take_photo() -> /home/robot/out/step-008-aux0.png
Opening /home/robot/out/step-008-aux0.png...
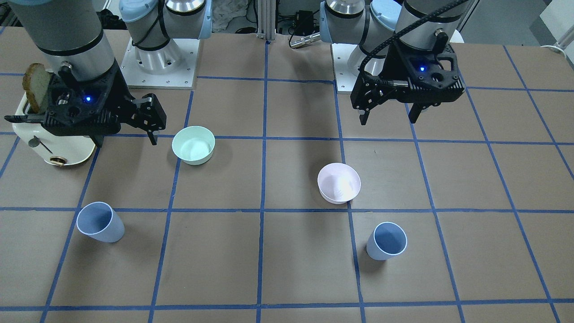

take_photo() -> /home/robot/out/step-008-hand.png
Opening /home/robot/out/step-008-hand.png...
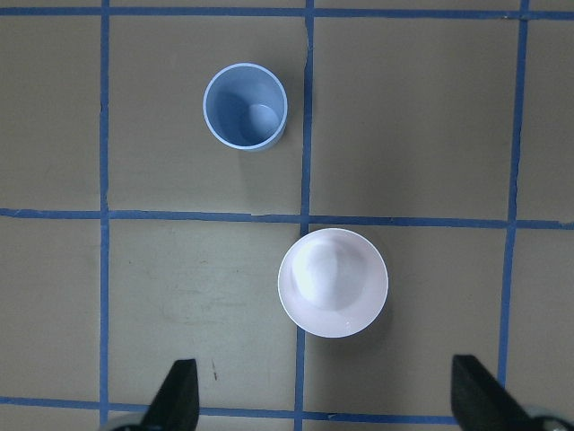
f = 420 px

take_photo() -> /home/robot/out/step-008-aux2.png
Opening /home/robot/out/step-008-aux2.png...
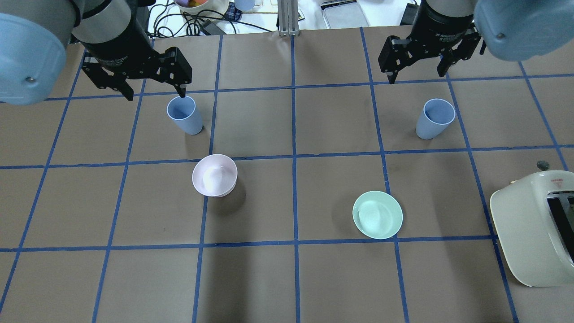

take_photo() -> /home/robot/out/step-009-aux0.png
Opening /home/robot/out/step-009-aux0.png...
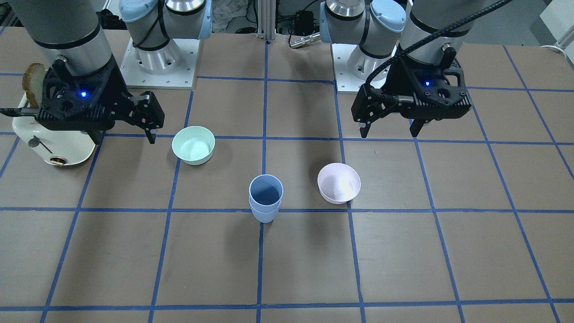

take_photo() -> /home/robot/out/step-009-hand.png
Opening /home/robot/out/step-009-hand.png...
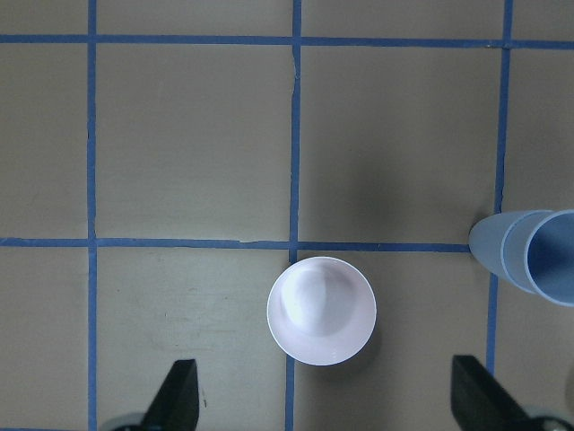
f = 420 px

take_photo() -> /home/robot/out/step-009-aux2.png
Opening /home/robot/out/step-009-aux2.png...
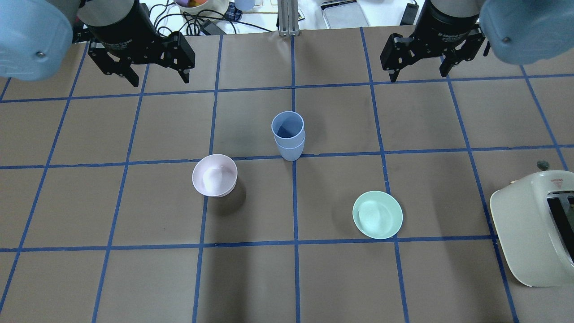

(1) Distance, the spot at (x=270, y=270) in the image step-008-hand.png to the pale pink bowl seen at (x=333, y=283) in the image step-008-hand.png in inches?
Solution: Estimated: 2.9 inches.
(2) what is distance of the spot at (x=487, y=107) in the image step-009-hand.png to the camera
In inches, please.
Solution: It's 18.7 inches away.
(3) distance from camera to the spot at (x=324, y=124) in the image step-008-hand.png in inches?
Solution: 18.8 inches or so.
